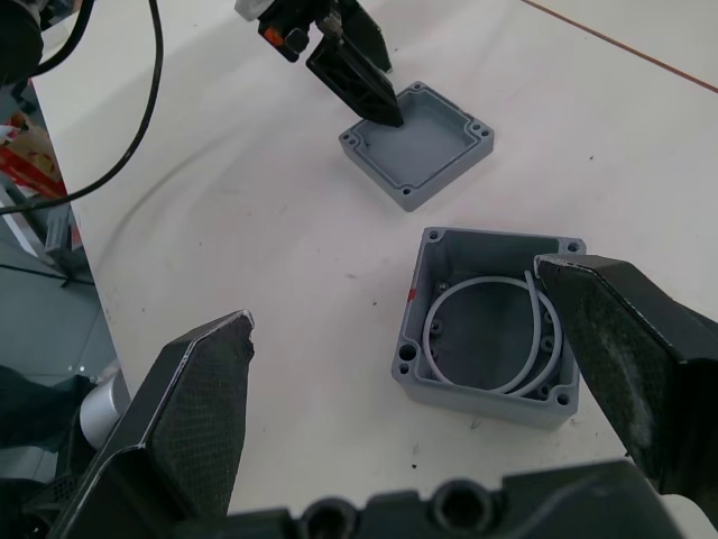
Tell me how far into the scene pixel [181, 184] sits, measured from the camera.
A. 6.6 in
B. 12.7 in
B.
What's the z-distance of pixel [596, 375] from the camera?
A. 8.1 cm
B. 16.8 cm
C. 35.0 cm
A.
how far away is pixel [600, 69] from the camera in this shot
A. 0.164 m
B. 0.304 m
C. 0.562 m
B.
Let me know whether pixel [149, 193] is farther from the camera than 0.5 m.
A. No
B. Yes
A.
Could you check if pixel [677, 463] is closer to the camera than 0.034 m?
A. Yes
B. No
B.
